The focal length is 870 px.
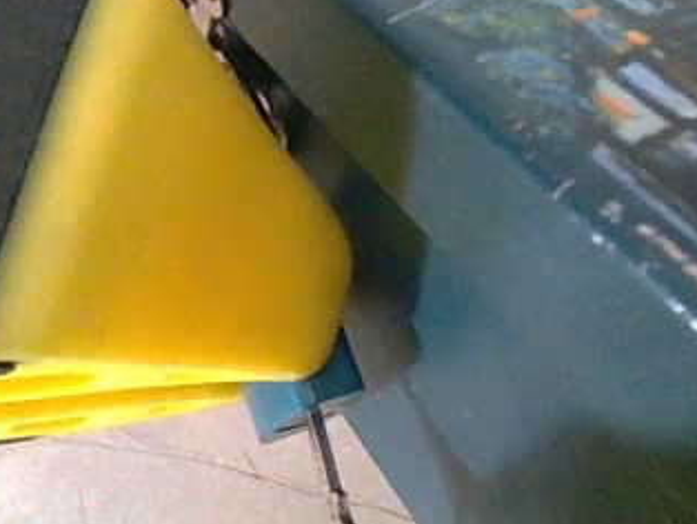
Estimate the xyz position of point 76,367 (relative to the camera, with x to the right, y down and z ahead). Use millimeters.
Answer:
(-21, 8, 66)

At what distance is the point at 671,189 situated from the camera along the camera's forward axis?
5.3 centimetres

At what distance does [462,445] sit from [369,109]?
4.3cm

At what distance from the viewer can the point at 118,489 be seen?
194 mm

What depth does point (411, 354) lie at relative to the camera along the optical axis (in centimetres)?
10.1

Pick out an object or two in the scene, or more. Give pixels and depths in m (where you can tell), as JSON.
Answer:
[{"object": "key", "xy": [336, 489]}, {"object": "padlock", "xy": [309, 407], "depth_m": 0.097}]

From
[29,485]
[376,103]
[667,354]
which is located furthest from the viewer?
[29,485]

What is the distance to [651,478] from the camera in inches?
2.45

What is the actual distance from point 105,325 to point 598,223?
1.44 inches

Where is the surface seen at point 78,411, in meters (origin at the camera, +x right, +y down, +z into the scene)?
(-0.029, 0.016, 0.094)

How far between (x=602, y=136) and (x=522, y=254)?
0.036 feet

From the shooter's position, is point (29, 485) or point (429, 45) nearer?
point (429, 45)

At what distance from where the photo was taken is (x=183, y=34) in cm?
7.4

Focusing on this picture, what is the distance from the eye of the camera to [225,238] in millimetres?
78

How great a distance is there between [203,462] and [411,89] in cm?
14.0

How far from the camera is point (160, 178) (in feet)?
0.232

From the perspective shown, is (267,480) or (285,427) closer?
(285,427)

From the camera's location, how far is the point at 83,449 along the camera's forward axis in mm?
204
